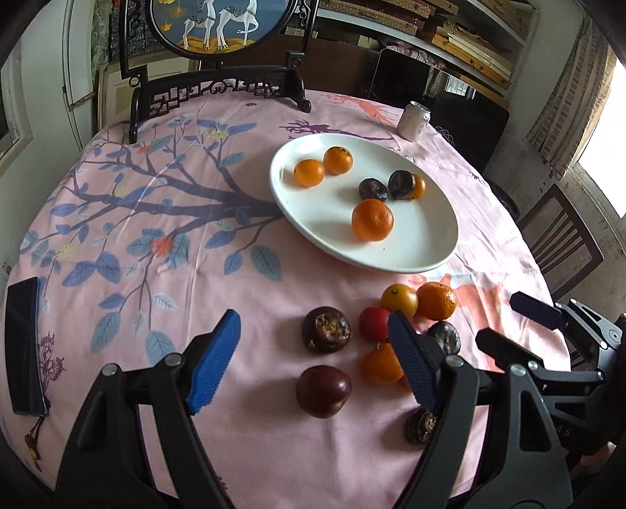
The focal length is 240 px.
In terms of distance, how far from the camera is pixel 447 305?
0.650 ft

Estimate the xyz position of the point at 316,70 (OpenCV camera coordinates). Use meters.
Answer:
(0.018, -0.884, 0.913)

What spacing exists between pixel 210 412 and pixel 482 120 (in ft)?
5.552

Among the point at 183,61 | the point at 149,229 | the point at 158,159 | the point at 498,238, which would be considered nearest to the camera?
the point at 149,229

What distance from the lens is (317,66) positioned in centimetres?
89.9

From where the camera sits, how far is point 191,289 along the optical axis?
7.62 inches

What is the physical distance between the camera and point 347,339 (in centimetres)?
18.4

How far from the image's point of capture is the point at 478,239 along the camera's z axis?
1.053 feet

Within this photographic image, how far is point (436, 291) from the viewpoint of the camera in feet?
0.673

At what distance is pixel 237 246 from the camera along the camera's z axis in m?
0.231

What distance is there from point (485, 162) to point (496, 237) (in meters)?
1.361

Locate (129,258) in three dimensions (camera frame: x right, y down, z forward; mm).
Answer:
(-187, 5, 194)

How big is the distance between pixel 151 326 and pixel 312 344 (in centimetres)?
13.6

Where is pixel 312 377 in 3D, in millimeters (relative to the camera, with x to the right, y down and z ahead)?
(0, 81, 144)

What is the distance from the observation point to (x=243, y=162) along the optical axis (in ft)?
1.016

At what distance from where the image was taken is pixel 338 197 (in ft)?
0.973

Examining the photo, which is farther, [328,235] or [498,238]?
[498,238]

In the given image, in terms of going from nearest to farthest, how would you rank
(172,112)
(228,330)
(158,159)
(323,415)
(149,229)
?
(228,330), (323,415), (149,229), (158,159), (172,112)

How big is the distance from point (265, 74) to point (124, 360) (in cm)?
55.8

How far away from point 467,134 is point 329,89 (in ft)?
2.851

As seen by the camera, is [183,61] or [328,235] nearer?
[328,235]

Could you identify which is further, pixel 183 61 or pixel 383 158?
pixel 183 61

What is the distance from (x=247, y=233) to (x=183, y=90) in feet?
1.251
